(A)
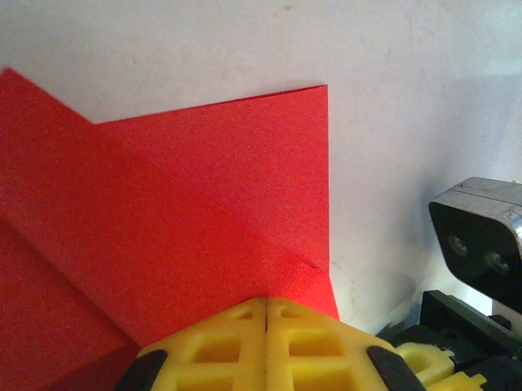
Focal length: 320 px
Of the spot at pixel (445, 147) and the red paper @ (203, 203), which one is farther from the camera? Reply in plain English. Between the red paper @ (203, 203) and the spot at pixel (445, 147), the object deeper in the scene is the spot at pixel (445, 147).
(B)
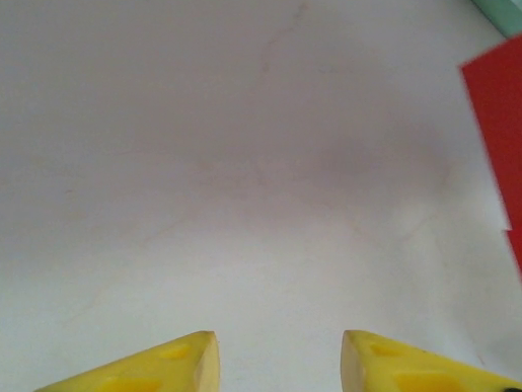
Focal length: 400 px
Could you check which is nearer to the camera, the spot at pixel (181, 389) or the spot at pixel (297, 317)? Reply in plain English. Of the spot at pixel (181, 389) and the spot at pixel (297, 317), nearest the camera position is the spot at pixel (181, 389).
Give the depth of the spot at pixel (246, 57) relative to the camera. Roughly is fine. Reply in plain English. The distance from the camera to the spot at pixel (246, 57) is 26 cm.
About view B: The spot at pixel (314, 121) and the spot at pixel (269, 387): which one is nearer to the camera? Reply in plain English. In the depth comparison of the spot at pixel (314, 121) and the spot at pixel (269, 387), the closer one is the spot at pixel (269, 387).
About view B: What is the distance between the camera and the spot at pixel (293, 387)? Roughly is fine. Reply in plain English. Looking through the camera, the spot at pixel (293, 387) is about 22 cm away.
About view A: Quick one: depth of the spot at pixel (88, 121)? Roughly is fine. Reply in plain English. The distance between the camera and the spot at pixel (88, 121) comes out to 5 cm.
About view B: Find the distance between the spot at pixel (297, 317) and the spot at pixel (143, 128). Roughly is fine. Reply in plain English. The estimated distance from the spot at pixel (143, 128) to the spot at pixel (297, 317) is 14 cm.
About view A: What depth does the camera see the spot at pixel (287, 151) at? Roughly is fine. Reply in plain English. From the lens, the spot at pixel (287, 151) is about 8 cm away.
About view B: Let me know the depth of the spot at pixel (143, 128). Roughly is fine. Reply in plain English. The camera is separated from the spot at pixel (143, 128) by 22 cm.
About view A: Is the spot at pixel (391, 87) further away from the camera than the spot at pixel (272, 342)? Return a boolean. True
